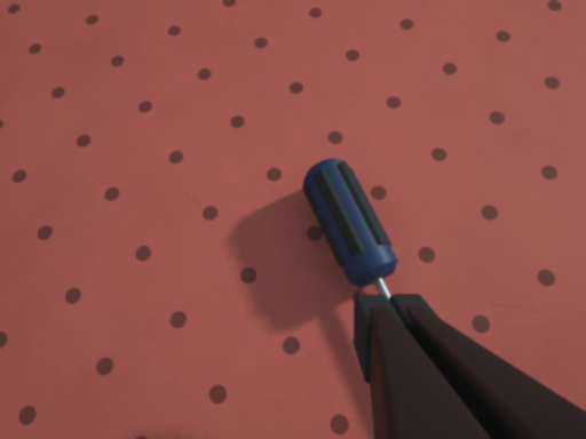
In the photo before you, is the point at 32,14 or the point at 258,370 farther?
the point at 32,14

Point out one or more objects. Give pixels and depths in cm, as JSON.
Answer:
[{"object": "screwdriver", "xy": [349, 224], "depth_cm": 15.6}]

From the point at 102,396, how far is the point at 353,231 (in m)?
0.116

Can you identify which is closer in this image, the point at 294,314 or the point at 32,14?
the point at 294,314

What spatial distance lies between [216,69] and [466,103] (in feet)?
0.399

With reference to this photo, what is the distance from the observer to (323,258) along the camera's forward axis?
6.87 inches

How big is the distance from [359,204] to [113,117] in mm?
129

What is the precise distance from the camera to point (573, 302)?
16.3 centimetres

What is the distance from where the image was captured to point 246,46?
0.213 meters

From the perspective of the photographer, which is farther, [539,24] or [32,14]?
[32,14]

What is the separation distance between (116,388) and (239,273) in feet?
0.211

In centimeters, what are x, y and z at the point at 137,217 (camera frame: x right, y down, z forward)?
(-6.9, -0.1, 18.5)

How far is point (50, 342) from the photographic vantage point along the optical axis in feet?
0.557

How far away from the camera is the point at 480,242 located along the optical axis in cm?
17.3

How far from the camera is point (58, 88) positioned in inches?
8.30

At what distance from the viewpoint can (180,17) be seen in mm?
221

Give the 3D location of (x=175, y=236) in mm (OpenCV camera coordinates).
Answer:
(-51, 7, 182)

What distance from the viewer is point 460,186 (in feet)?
0.595
